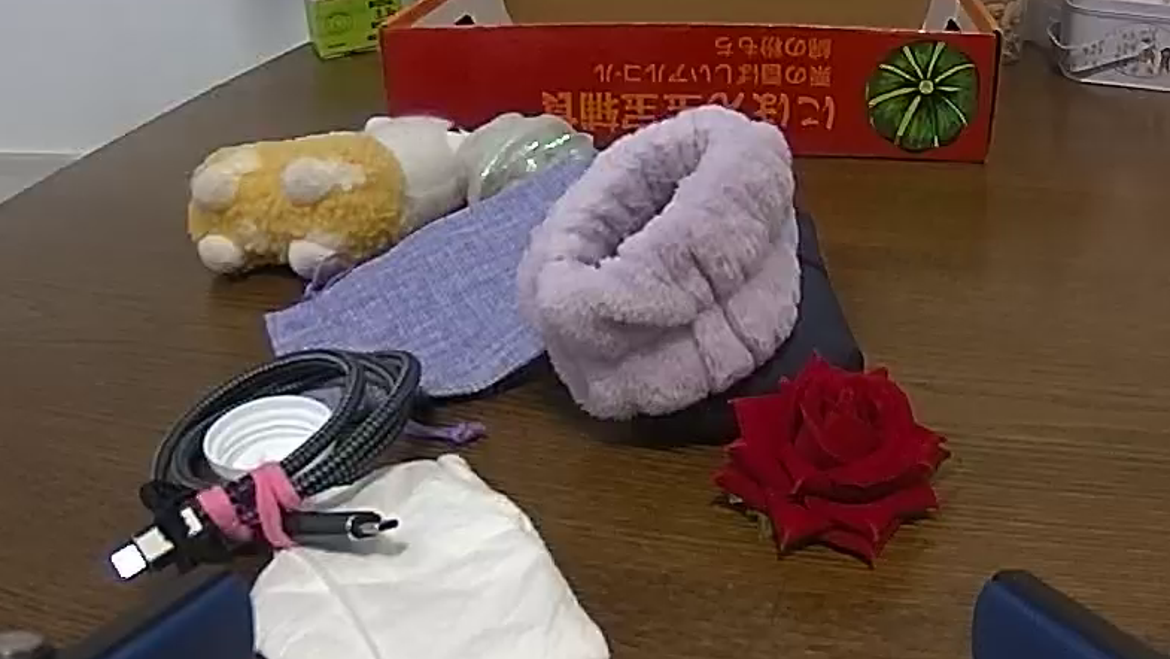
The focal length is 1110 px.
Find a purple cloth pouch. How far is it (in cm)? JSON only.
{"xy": [437, 301], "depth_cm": 40.4}
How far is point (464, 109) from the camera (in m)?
0.586
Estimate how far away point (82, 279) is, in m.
0.476
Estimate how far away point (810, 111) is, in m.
0.557
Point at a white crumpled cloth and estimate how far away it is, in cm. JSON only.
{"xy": [429, 607], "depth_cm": 25.7}
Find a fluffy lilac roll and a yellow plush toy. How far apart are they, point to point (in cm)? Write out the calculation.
Fluffy lilac roll: pixel (668, 257), depth ≈ 29.6 cm
Yellow plush toy: pixel (295, 197), depth ≈ 42.5 cm
Difference across the image ≈ 14.4 cm
Depth difference = 42.5 − 29.6 = 12.9 cm
Total distance = √(difference across the image² + depth difference²) = √(14.4² + 12.9²) = 19.3 cm
